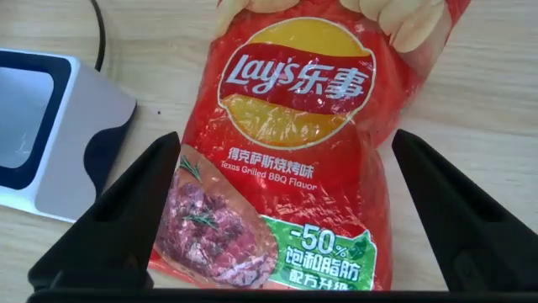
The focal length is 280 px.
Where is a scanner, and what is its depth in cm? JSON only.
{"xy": [50, 143], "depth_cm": 17.5}
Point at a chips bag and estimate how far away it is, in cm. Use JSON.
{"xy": [294, 168], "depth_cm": 14.1}
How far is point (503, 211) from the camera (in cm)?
7.6
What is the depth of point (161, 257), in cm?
16.8
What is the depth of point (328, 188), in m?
0.14
